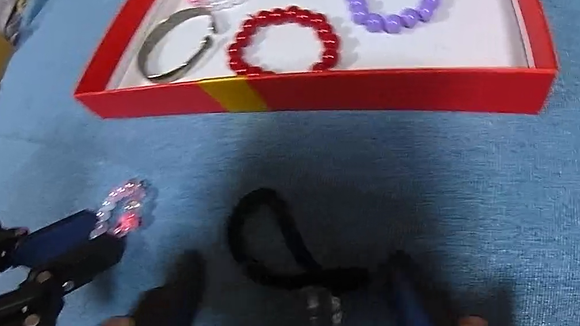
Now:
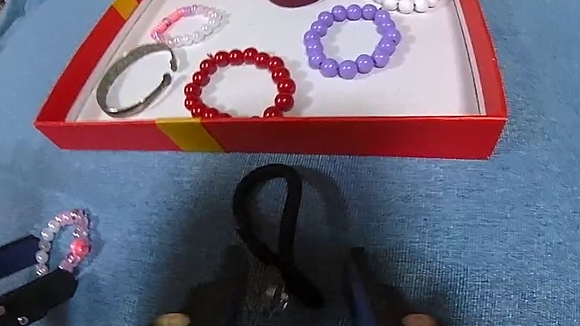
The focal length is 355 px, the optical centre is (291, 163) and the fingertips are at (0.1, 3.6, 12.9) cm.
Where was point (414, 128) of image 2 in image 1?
[463, 80]
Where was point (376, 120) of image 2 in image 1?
[424, 72]
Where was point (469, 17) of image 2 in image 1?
out of view
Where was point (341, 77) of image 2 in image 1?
[386, 32]
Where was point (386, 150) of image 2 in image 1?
[436, 104]
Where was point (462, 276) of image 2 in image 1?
[515, 234]
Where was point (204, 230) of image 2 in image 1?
[253, 191]
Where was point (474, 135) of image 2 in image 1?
[523, 88]
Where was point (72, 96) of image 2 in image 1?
[112, 65]
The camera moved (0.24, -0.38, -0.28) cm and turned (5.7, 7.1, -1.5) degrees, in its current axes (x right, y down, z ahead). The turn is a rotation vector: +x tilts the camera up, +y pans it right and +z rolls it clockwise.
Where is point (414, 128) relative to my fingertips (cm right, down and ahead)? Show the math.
Match in image 1: (463, 80)
Lens distortion: too large to triangulate
Depth by eye ≈ 13.1 cm
Right of the camera ≈ 4.8 cm
Down from the camera ≈ -1.3 cm
Offset = (right, down, depth) − fingertips = (4.8, -1.3, 13.1) − (0.1, 3.6, 12.9) = (4.7, -4.9, 0.2) cm
Is that point where the fingertips would close? no
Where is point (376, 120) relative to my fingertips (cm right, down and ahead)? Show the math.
Match in image 1: (424, 72)
Lens distortion: too large to triangulate
Depth by eye ≈ 13.2 cm
Right of the camera = (x − centre x) × depth / focal length = (376 − 291) × 13.2 / 355 = 3.2 cm
Down from the camera = (y − centre y) × depth / focal length = (120 − 163) × 13.2 / 355 = -1.6 cm
Offset = (right, down, depth) − fingertips = (3.2, -1.6, 13.2) − (0.1, 3.6, 12.9) = (3.1, -5.2, 0.3) cm
Is that point where the fingertips would close? no
